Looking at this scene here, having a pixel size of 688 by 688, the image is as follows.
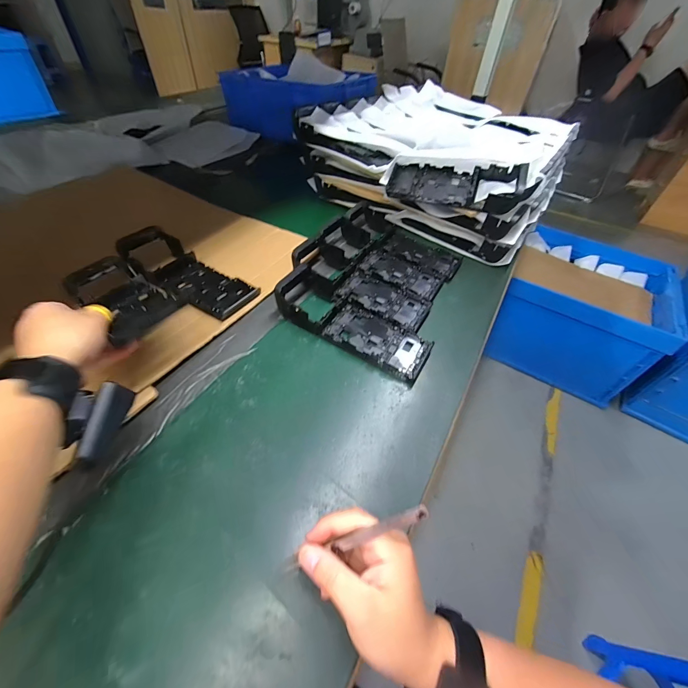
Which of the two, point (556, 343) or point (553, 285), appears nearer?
point (556, 343)

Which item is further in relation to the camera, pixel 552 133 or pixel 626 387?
pixel 626 387

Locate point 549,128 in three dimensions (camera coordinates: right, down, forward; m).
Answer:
(0.512, -0.536, 0.802)

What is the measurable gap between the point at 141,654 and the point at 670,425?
171.5cm

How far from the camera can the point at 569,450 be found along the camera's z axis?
46.54 inches

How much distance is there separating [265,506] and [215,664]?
104 mm

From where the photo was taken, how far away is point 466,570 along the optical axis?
2.979 ft

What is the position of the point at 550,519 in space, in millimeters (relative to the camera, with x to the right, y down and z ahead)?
(660, 560, 1030)

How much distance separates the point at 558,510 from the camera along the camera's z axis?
104.8 centimetres

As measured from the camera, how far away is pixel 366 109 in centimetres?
74.7

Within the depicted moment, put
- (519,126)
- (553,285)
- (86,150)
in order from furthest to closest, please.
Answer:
1. (553,285)
2. (519,126)
3. (86,150)

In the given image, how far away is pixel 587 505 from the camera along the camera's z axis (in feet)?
3.639

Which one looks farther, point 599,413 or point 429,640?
point 599,413

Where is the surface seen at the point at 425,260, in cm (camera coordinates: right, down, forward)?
(14.4, -14.8, 56.8)

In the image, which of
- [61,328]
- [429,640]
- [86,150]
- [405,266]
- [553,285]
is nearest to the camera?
[429,640]

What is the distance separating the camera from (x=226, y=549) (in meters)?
0.269

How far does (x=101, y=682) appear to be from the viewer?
21.6 centimetres

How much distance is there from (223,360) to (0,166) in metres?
0.688

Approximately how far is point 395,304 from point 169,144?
0.818 metres

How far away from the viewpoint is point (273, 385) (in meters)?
0.378

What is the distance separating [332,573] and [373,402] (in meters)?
0.189

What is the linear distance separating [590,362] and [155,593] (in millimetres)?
1452

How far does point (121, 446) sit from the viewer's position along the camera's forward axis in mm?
316
